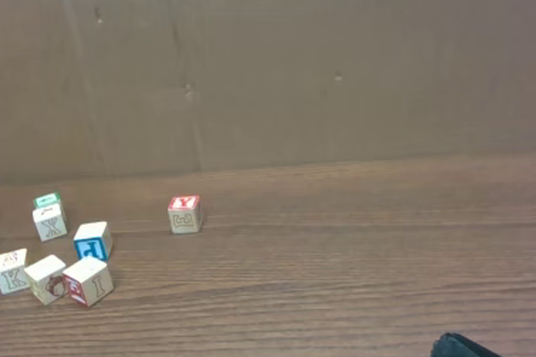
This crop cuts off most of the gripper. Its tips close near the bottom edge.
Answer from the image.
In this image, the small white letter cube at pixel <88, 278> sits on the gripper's left.
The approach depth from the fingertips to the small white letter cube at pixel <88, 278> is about 26.6 cm.
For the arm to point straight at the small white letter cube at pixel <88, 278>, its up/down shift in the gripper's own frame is 17.4 cm down.
